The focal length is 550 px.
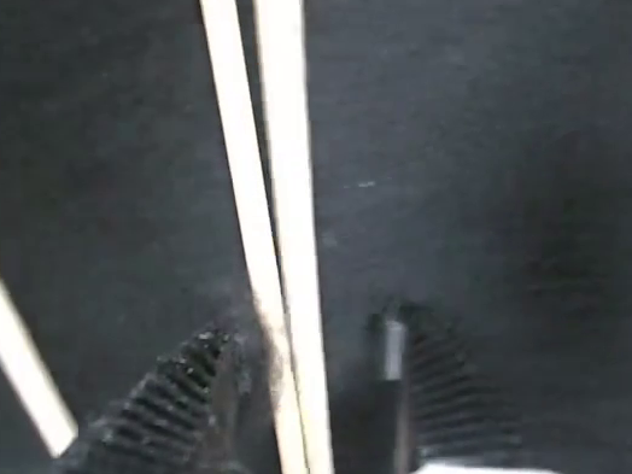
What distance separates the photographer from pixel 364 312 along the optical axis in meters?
0.119

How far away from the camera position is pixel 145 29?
9.9 cm

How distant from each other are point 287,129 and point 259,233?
2.2cm

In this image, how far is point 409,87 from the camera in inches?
4.14

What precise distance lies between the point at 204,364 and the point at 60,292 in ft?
0.117

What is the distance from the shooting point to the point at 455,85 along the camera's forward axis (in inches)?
4.15

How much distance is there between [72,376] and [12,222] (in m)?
0.036

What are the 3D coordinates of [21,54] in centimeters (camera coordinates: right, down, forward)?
(-5.4, -3.3, 9.9)

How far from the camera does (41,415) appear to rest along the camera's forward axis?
0.395ft

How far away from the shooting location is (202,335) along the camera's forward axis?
11.3 cm

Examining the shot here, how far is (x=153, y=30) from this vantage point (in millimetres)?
99

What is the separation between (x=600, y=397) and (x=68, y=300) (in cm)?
12.1

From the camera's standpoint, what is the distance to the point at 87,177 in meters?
0.107

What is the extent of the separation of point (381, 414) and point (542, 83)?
0.078 m

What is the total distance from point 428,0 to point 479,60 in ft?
0.048

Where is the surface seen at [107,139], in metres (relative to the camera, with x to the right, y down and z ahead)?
(-0.040, -0.019, 0.105)

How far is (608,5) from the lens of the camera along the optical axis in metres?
0.103

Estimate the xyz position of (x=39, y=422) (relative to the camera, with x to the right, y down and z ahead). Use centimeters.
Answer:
(-6.2, 4.2, 12.1)
